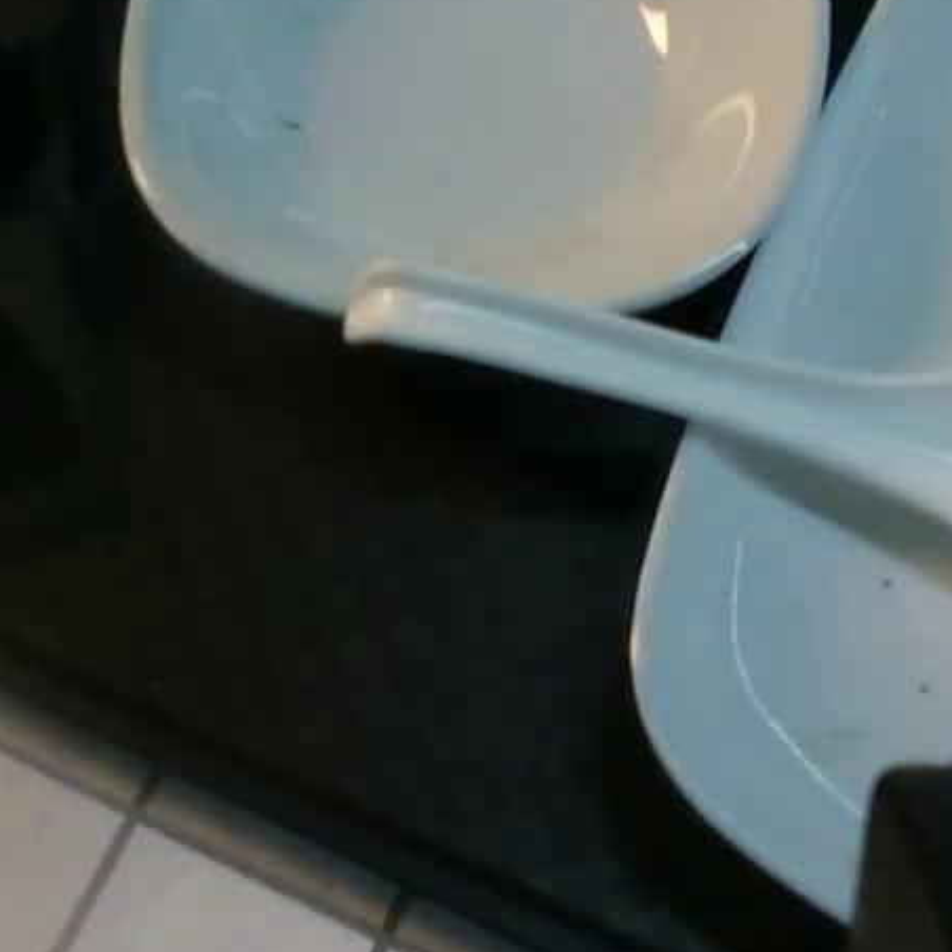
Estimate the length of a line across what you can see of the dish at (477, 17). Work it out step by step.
Actual size: about 12.8 cm
Edges: (127, 29), (824, 29)
Size in the image = 824 - 127 = 697 px
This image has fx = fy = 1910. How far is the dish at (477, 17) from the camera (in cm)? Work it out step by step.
Distance from the camera = focal length * actual size / size in the image = 1910 * 12.8 / 697 = 35.1 cm
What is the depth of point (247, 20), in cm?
38.1
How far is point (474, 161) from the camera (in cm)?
37.3
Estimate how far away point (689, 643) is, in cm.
32.2
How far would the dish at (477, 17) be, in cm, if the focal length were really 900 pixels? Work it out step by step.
Distance from the camera = focal length * actual size / size in the image = 900 * 12.8 / 697 = 16.5 cm
